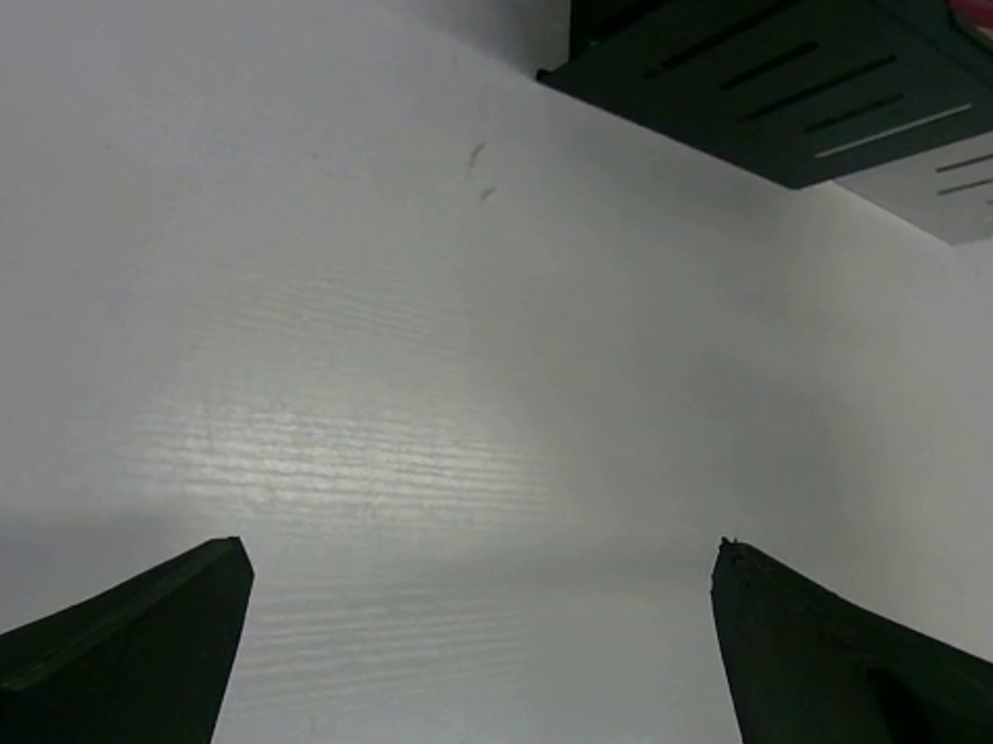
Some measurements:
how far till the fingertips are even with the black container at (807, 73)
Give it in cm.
25.9 cm
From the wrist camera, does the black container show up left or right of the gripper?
right
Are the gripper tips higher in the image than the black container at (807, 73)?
no
